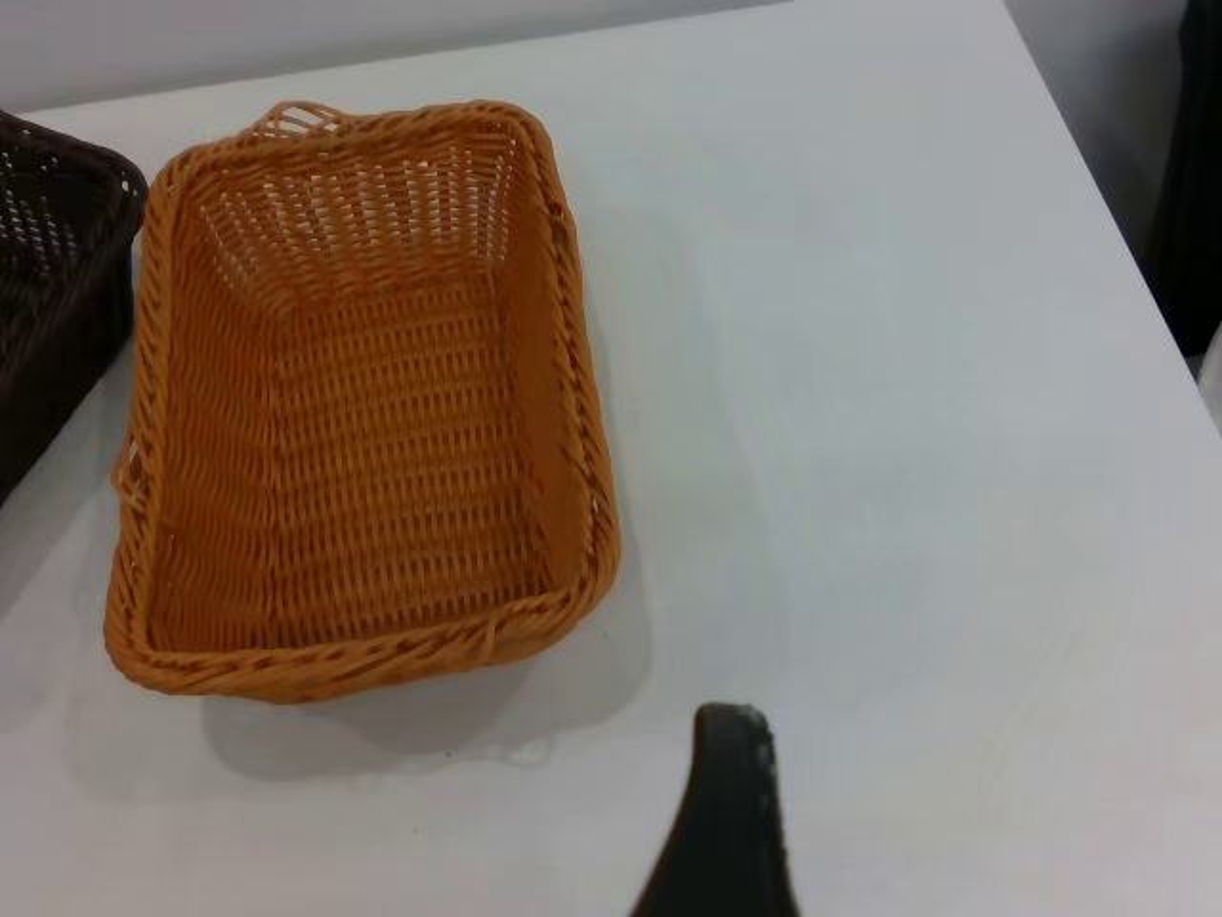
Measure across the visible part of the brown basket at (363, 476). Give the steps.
Actual size ~ 19.0 cm
Opposite edges: (134, 403), (596, 403)
Apparent size = 596 - 134 = 462 px
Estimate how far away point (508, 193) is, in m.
0.570
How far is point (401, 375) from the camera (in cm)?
56.4
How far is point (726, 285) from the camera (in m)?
0.558
